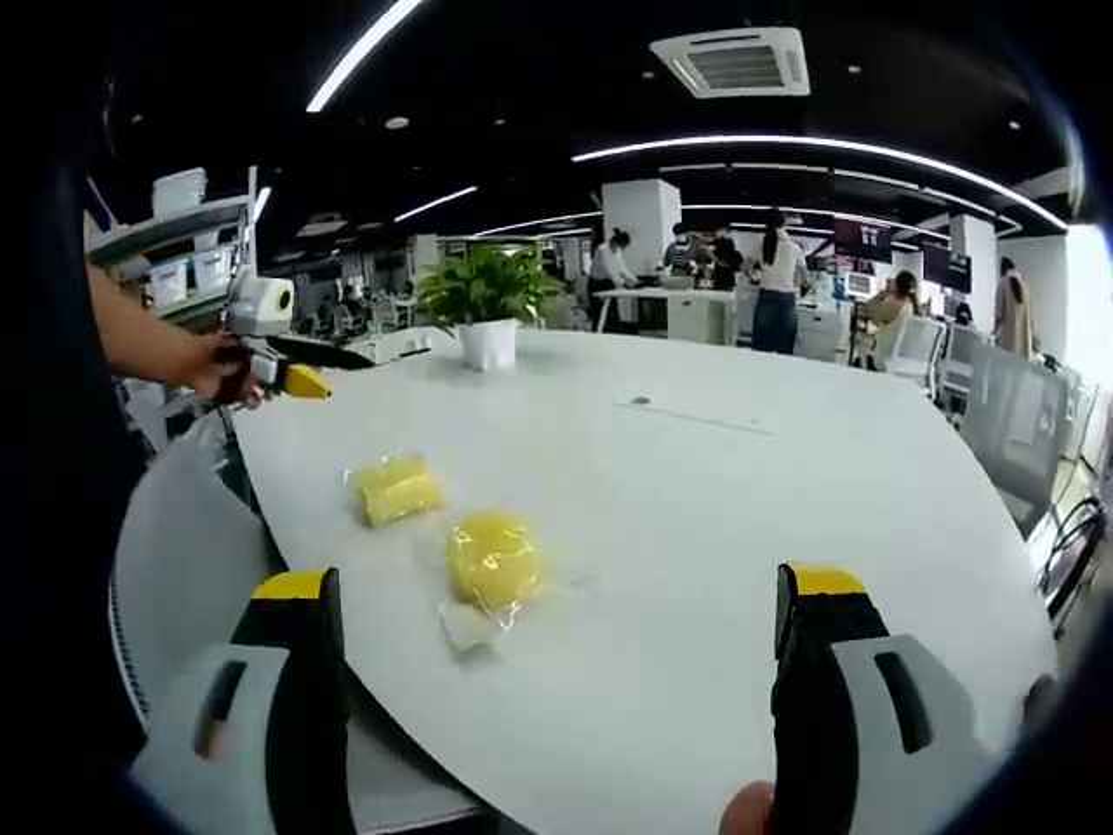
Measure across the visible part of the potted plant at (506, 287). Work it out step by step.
Actual size ≈ 29.5 cm
Opposite edges: (454, 334), (540, 258)
Size in pixels = √((540 − 454)² + (334 − 258)²) = 115 px
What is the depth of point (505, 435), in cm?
56.3
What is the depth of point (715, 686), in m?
0.172
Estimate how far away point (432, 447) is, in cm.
53.5
